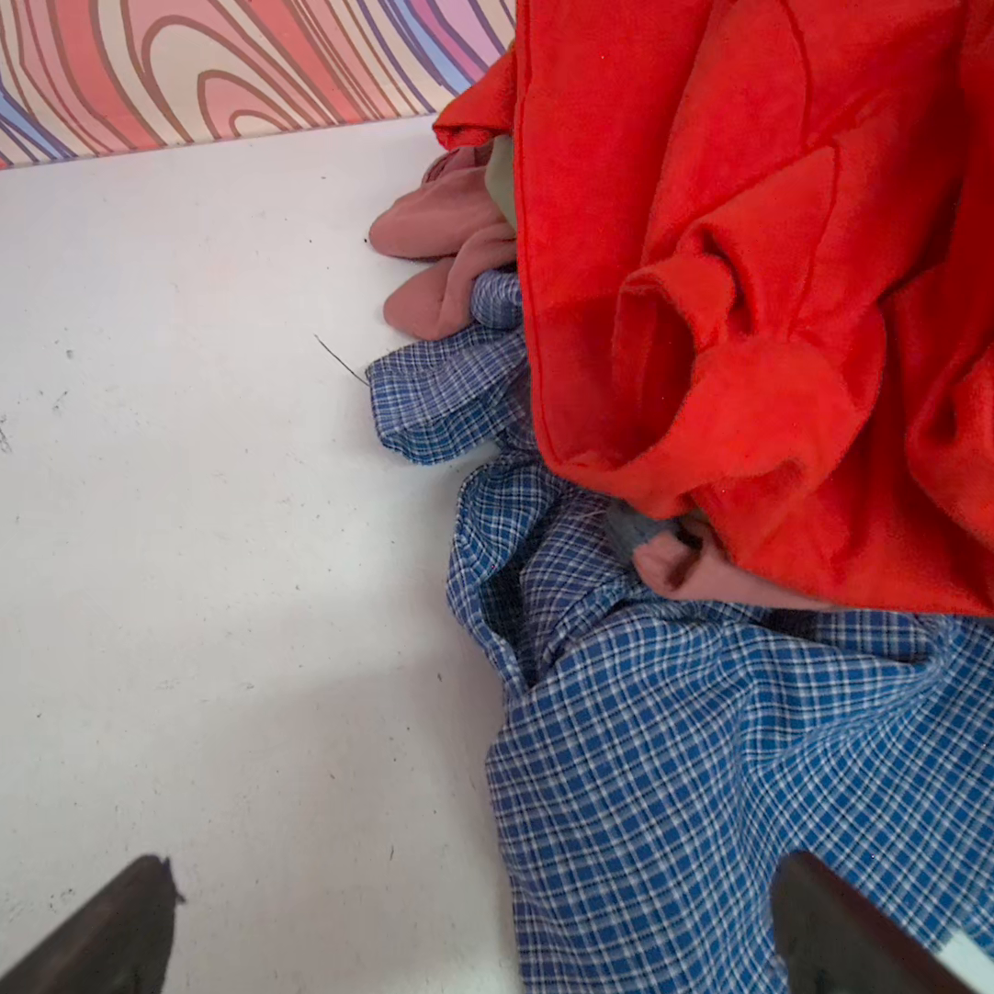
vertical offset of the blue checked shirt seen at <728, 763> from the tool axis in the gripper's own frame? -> 4.8 cm down
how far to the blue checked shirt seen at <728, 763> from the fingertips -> about 11.7 cm
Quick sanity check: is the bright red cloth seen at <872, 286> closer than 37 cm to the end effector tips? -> yep
